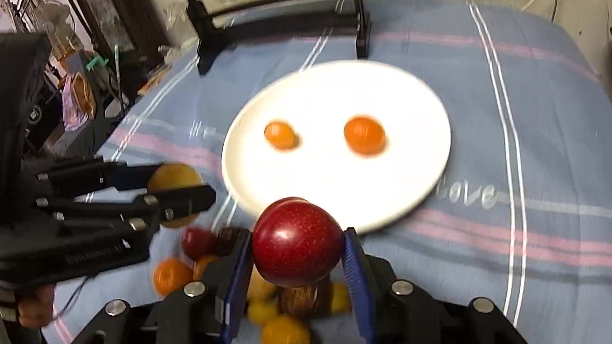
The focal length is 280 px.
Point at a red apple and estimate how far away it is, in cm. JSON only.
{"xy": [297, 241], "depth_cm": 10.3}
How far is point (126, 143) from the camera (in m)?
0.455
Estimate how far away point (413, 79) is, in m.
0.312
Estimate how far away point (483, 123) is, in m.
0.273
